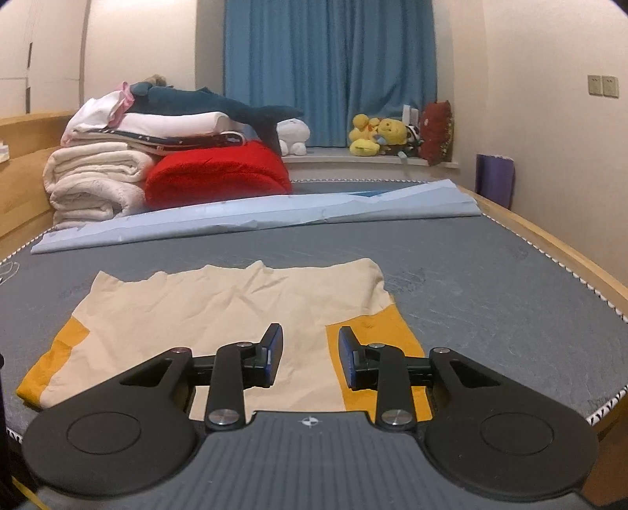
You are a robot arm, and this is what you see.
Need depth of the blue shark plush @ (220, 105) from the camera. Give it in cm.
106.1 centimetres.

Can you measure the blue shark plush @ (220, 105) to the red blanket @ (220, 172)? Give it in cm.
36.5 centimetres.

Give me the depth of the red blanket @ (220, 172). Give it in cm.
96.2 centimetres.

I need to know: is the point at (468, 336) nearer the camera than the light blue folded sheet @ (255, 219) is? True or false?
True.

